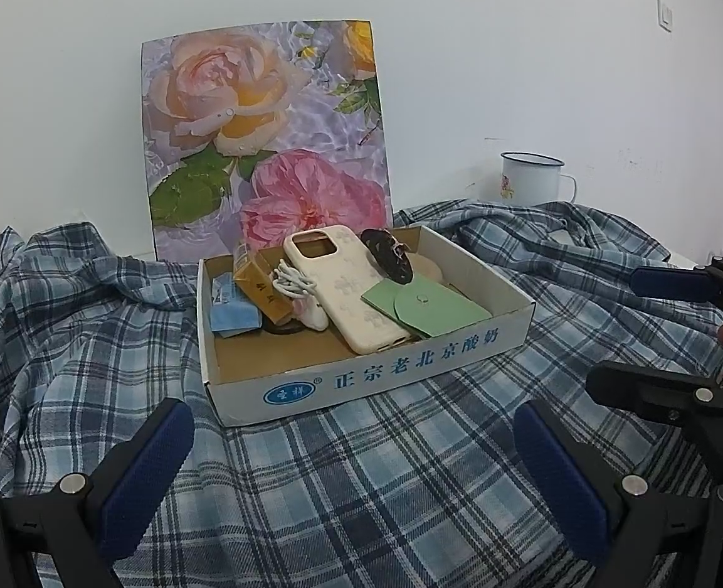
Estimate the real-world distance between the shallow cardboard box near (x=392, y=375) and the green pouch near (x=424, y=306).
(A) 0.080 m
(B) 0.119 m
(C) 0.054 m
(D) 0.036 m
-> A
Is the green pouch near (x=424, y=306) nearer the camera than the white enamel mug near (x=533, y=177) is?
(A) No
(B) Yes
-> B
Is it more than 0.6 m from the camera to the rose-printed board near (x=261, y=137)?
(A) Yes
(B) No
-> B
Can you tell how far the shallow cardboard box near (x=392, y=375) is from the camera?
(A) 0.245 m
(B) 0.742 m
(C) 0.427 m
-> A
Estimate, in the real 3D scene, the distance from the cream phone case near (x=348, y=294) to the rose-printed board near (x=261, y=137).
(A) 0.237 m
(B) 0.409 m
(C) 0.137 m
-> A
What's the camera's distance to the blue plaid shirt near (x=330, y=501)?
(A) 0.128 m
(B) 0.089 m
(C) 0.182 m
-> C
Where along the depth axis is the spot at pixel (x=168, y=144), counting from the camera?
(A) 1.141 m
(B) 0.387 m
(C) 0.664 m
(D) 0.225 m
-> B
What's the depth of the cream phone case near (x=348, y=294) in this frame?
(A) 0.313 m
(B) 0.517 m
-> A
